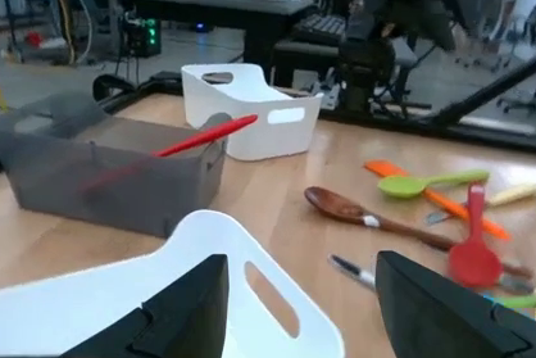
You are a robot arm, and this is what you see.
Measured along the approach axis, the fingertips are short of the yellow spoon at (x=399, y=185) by 362 mm.
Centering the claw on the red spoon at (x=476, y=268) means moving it 171 mm right and 123 mm down.
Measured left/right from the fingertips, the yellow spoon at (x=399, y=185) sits 150 mm right.
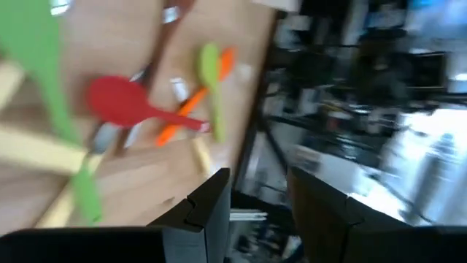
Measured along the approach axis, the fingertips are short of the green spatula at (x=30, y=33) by 47 mm.
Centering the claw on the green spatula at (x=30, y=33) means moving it 127 mm left and 63 mm up.
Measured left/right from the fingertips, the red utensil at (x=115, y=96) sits 111 mm left.
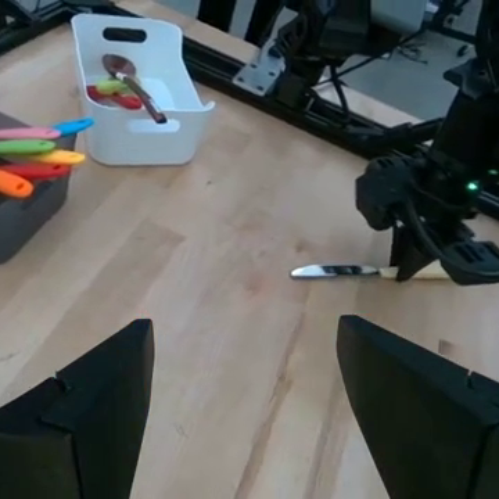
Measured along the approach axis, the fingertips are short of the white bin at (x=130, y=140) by 399 mm.
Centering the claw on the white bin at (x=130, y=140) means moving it 87 mm left and 5 mm up.
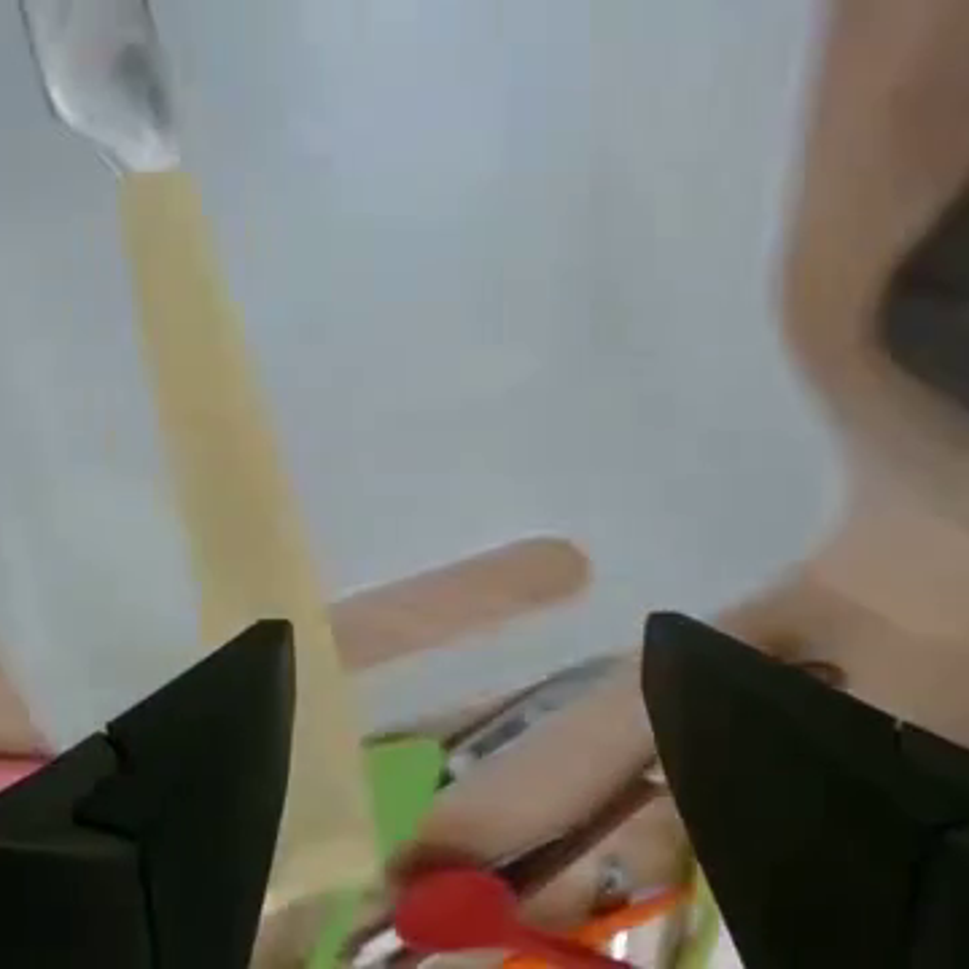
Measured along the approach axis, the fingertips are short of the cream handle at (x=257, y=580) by 105 mm.
